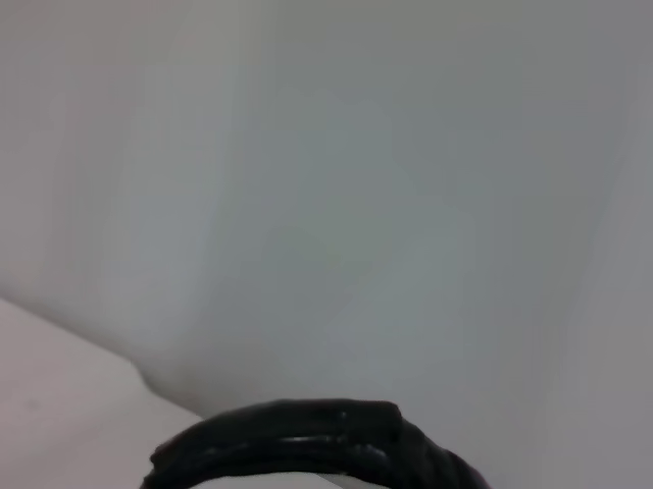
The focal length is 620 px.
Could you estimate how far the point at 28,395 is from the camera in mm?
463

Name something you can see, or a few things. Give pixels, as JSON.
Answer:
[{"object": "handle", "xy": [306, 442]}]

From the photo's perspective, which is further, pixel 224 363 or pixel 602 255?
pixel 224 363

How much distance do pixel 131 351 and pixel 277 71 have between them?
0.928 ft

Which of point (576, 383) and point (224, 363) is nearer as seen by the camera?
point (576, 383)

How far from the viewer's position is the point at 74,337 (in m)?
0.559

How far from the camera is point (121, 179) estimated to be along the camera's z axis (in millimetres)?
515

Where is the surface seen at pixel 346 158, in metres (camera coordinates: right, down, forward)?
(0.009, -0.060, 0.422)

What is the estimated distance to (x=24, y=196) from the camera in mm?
572

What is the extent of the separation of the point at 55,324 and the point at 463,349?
1.272 feet

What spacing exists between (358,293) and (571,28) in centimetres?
21.4

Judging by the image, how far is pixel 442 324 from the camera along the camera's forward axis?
1.366 feet

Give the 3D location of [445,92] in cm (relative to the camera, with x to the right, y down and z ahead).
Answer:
(6.9, -9.5, 38.3)

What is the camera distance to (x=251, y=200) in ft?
1.521

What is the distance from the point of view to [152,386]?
0.543 m

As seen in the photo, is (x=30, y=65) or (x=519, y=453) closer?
(x=519, y=453)

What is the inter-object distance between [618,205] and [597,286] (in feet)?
0.164

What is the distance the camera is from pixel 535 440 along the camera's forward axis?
0.406 m
